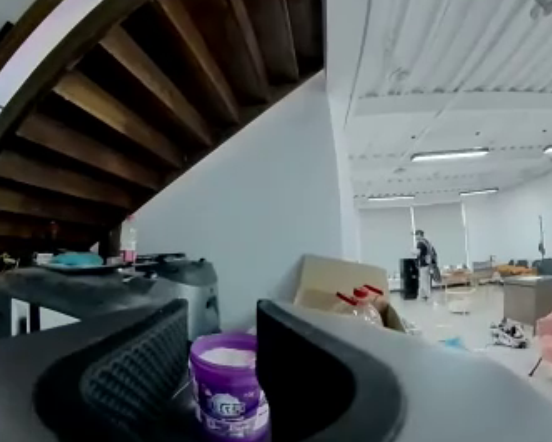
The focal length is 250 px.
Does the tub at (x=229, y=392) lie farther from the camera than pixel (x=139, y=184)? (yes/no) no
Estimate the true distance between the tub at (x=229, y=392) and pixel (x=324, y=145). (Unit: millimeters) around 1695 millimeters
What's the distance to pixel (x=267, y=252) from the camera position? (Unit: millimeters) around 1780 millimeters
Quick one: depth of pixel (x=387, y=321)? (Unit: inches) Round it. around 57 inches
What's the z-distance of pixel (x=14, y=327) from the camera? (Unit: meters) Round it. around 0.44 meters
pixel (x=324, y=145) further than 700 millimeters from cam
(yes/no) yes
